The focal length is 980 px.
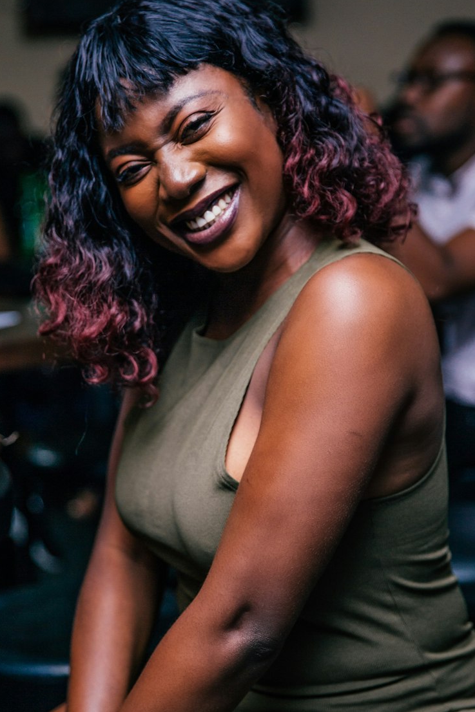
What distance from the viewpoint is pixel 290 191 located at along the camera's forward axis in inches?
45.5

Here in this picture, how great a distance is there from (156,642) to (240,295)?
0.53 m

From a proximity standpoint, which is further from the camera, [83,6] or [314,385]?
[83,6]

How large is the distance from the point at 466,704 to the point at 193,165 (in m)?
0.68

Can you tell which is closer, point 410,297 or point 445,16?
point 410,297

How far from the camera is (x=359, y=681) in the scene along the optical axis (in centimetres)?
107

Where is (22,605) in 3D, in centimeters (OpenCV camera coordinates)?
(-35, 40, 158)

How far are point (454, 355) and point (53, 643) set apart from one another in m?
1.40

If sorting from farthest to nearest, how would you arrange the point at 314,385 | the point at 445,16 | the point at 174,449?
the point at 445,16, the point at 174,449, the point at 314,385

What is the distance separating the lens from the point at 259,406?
1.08 m

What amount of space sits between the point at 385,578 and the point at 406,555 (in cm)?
3

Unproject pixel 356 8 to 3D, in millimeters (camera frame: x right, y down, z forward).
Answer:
(713, -2096, 6025)

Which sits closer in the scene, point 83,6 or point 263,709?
point 263,709

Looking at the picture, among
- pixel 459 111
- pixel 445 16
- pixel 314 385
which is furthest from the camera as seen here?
pixel 445 16

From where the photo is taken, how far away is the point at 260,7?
4.03ft

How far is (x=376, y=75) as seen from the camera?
603cm

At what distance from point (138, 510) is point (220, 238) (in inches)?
13.5

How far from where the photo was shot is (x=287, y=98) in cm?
116

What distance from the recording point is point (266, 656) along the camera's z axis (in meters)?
0.99

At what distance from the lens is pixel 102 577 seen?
1315 mm

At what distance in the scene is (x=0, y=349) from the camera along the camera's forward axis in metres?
2.19

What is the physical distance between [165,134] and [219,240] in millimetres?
132

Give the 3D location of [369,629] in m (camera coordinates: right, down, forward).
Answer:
(0.14, 0.30, 1.07)
